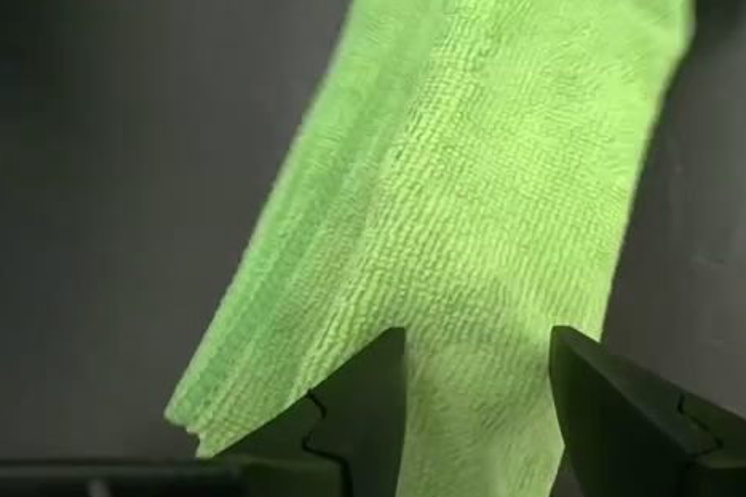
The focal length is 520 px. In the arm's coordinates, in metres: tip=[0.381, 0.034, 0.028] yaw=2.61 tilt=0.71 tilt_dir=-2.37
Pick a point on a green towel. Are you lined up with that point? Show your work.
Green towel: pixel (441, 221)
Where the gripper would land, going straight down: (463, 363)
Offset right in the image ~ -0.007 m
Offset up in the image ~ 0.032 m
Image right, in the arm's axes = (cos(yaw), sin(yaw)) = (cos(2.61), sin(2.61)) = (-0.862, 0.507)
Image up, in the arm's axes = (-sin(yaw), cos(yaw)) = (-0.507, -0.862)
Move = offset right * image right + offset up * image up = -0.007 * (-0.862, 0.507) + 0.032 * (-0.507, -0.862) = (-0.010, -0.031) m
Target = tip + move = (0.381, 0.034) + (-0.010, -0.031) = (0.371, 0.003) m
Distance to move = sqrt((-0.010)**2 + (-0.031)**2) = 0.033 m
Lined up (within 0.02 m)? 0.033 >= 0.02, so no
